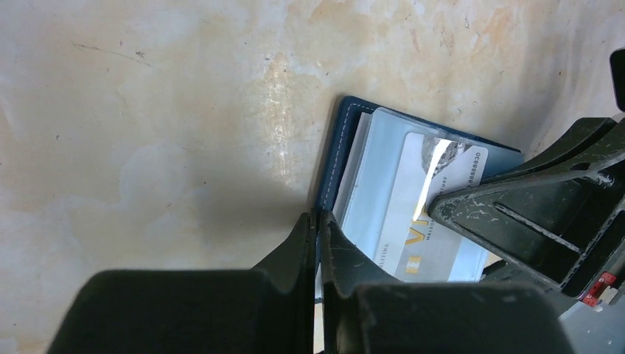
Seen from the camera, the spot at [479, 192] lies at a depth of 17.6 cm.
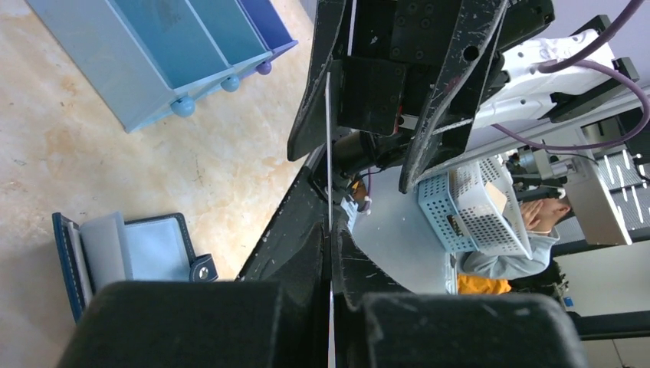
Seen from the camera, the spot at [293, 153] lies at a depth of 18.1 cm.
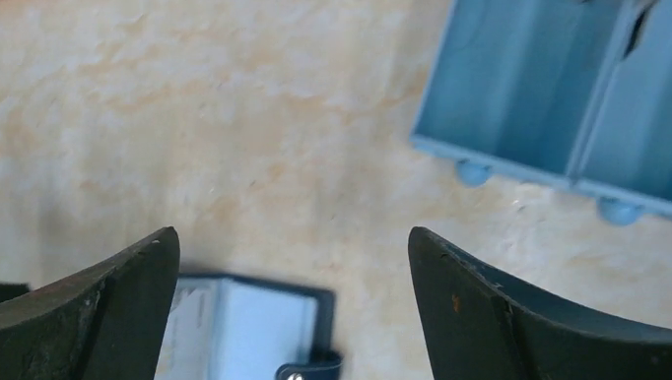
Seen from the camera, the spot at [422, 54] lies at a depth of 27.7 cm.
